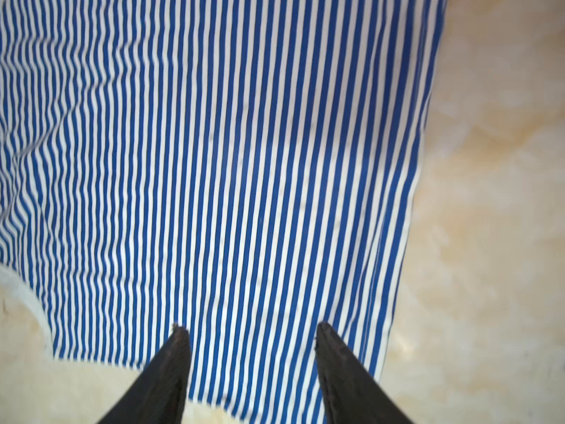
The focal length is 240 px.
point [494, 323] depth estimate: 19.0 centimeters
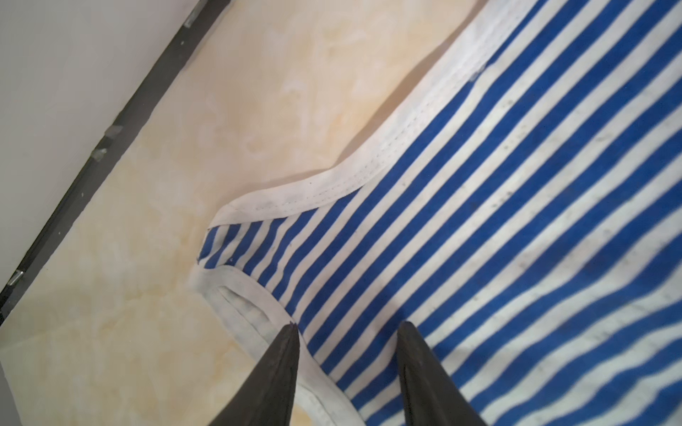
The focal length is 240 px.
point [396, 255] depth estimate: 9.3 centimeters
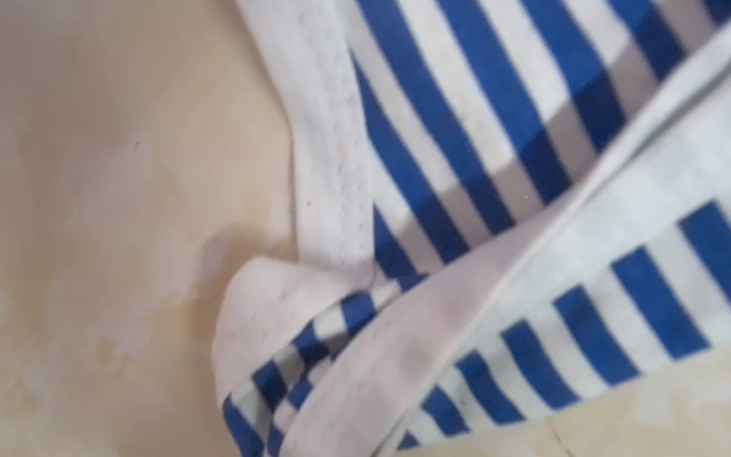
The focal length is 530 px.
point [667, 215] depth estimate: 7.6 centimeters
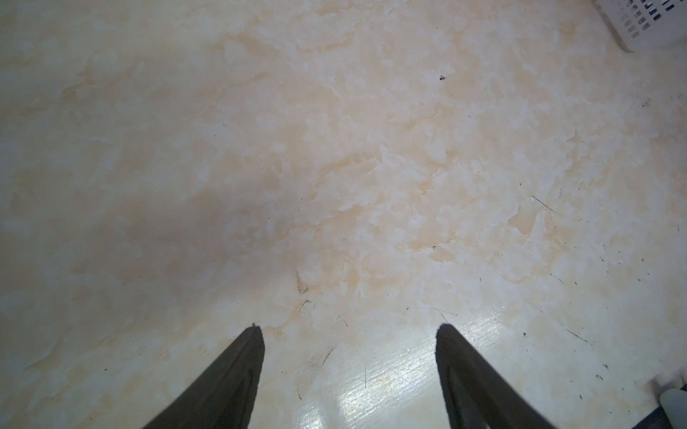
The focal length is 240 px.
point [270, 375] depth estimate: 20.9 centimeters
